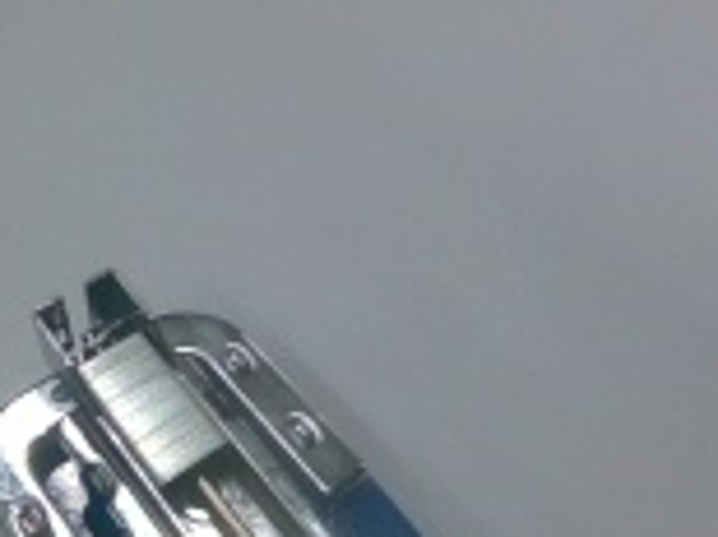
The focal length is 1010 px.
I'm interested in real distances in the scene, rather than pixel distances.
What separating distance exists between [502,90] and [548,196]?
0.035 m

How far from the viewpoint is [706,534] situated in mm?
178

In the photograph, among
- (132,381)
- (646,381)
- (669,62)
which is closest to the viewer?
(132,381)

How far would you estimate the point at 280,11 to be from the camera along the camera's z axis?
26.0 cm

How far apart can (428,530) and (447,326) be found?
4.3 cm

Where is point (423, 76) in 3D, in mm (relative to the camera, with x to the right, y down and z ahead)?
(15, -47, 247)

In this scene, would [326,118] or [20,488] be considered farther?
[326,118]

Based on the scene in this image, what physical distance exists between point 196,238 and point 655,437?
9.7 cm

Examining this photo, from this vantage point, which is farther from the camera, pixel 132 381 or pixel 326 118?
pixel 326 118

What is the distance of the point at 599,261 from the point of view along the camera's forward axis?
0.702ft

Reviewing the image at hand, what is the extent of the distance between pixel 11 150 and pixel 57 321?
0.089m

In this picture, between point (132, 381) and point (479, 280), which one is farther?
point (479, 280)

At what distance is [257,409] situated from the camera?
0.164 metres

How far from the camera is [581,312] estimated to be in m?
0.206

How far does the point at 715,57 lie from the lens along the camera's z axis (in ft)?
0.842

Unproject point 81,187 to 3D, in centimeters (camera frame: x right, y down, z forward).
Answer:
(-6.2, -1.8, 21.8)

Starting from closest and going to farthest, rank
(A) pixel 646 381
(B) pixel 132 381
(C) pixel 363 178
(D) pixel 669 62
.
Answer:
(B) pixel 132 381 < (A) pixel 646 381 < (C) pixel 363 178 < (D) pixel 669 62

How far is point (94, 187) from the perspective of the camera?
218 mm

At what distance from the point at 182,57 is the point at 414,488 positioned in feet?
0.410

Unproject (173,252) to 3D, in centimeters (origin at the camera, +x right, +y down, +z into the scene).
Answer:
(-3.9, -0.3, 20.8)

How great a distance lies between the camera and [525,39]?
257mm

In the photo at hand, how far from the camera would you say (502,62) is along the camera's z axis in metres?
0.252
